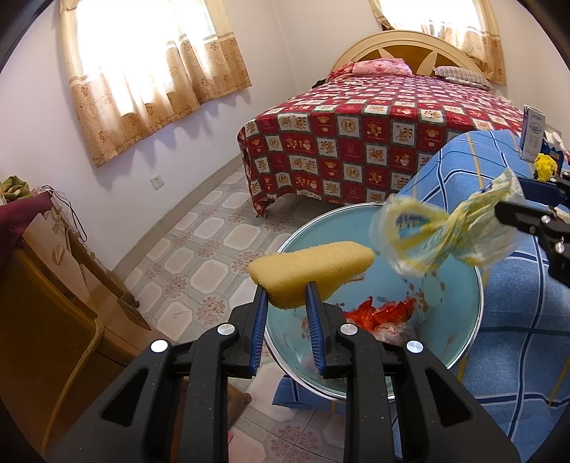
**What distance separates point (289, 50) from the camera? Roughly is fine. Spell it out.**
two hundred eight centimetres

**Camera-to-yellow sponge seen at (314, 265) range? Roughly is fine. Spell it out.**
thirteen centimetres

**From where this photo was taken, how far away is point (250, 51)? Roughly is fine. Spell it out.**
one hundred sixty-six centimetres

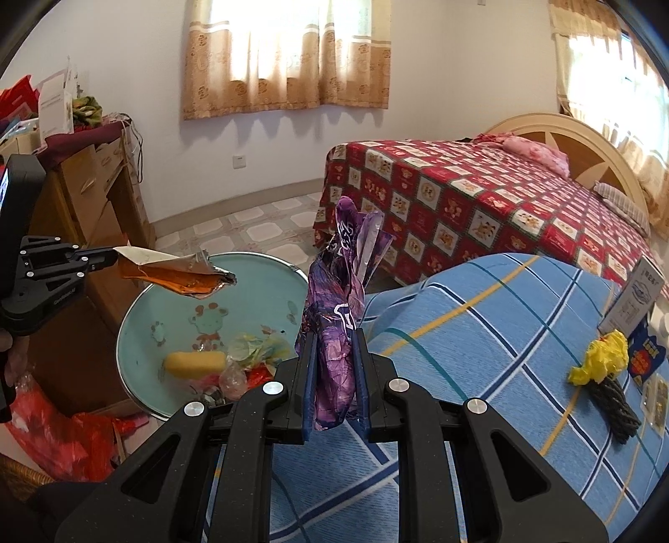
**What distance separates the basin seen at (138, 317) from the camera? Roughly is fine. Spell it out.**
twenty-three centimetres

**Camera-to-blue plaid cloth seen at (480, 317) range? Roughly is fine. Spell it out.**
twenty-two centimetres

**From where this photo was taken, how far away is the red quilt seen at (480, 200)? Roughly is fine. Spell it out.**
fifty-five centimetres

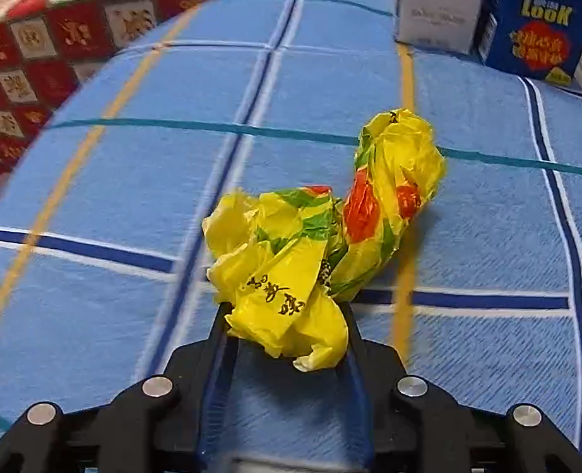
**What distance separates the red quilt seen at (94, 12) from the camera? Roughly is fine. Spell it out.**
forty-four centimetres

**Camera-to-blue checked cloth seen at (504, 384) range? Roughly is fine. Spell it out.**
eleven centimetres

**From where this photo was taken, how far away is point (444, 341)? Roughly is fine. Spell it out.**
thirteen centimetres

